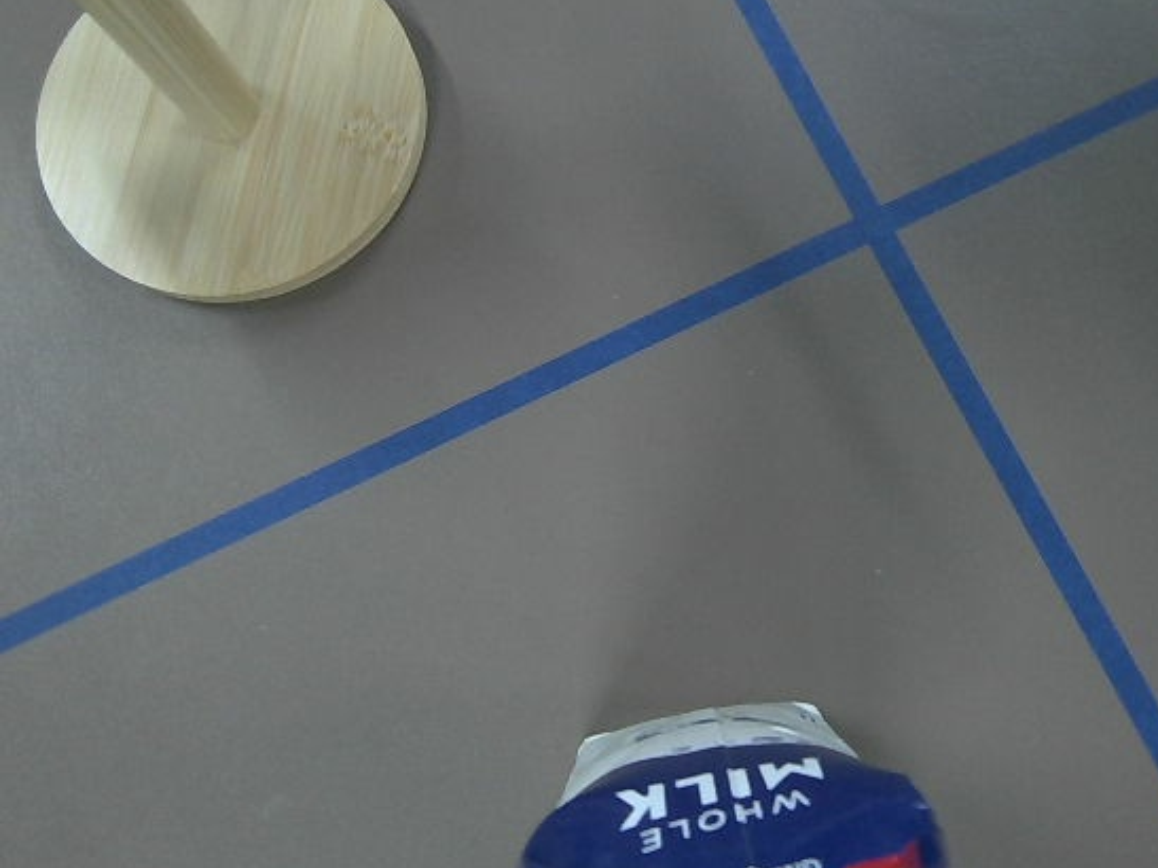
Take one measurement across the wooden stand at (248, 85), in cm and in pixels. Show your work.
Real size ≈ 12.7 cm
Edges: (38, 118), (416, 59)
Size in the image = √((416 - 38)² + (118 - 59)²) = 383 px
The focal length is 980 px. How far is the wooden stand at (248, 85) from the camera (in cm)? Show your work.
Depth = focal length · real size / size in the image = 980 · 12.7 / 383 = 32.5 cm
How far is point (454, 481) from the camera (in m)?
0.317
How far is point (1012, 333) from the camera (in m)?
0.328
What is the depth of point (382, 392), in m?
0.322
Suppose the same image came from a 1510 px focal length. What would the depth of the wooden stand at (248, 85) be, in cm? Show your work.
Depth = focal length · real size / size in the image = 1510 · 12.7 / 383 = 50.1 cm
